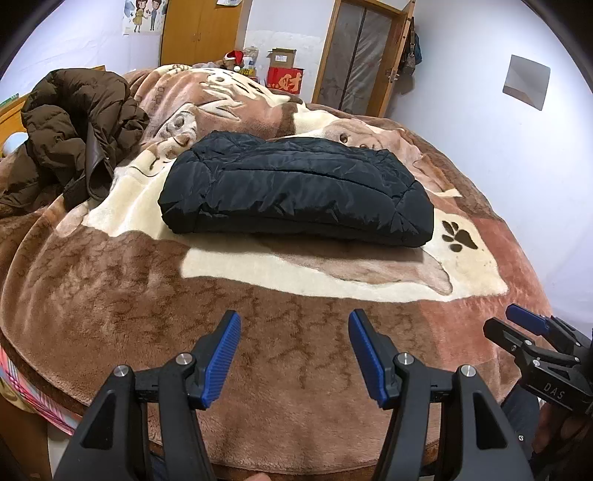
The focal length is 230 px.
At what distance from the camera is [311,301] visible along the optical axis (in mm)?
315

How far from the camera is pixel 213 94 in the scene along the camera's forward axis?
54.6cm

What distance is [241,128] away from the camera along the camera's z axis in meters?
0.594

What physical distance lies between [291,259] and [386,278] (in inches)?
6.51

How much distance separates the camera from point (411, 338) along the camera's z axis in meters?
0.283

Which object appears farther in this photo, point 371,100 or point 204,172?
point 371,100

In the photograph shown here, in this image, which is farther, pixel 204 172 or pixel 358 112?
pixel 358 112

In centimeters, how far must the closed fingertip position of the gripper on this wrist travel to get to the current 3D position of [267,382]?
13.9

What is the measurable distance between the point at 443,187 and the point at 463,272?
39.4 centimetres

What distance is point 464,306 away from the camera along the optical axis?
34.5 centimetres

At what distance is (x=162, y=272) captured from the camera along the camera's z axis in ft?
0.979

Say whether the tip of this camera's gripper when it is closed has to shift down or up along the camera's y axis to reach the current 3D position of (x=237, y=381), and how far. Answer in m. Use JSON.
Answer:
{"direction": "down", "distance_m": 0.101}

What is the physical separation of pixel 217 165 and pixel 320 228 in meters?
0.203

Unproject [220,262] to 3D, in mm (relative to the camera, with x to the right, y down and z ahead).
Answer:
(-111, 13, 337)

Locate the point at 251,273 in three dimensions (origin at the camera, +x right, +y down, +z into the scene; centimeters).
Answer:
(-6.1, 2.9, 33.3)

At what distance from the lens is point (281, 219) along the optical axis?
33.8 centimetres

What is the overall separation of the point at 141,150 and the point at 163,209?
0.398m

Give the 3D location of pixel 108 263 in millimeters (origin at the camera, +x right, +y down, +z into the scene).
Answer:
(-305, 16, 286)

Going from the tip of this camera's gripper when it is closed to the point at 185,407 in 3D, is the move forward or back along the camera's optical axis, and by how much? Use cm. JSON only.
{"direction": "back", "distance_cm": 7.9}

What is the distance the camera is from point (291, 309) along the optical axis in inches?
11.81

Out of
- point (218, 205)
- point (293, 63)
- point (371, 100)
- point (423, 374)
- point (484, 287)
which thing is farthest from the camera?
point (371, 100)

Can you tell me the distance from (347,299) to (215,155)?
34.0 cm

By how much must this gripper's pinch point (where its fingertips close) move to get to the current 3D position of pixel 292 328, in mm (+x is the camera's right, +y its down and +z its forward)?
(0, 60, 148)

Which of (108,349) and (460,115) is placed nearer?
(108,349)

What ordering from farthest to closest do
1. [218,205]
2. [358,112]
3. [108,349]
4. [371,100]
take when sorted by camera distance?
[358,112]
[371,100]
[218,205]
[108,349]

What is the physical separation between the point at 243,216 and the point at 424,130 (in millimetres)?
2279

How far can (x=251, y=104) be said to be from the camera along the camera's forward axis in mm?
605
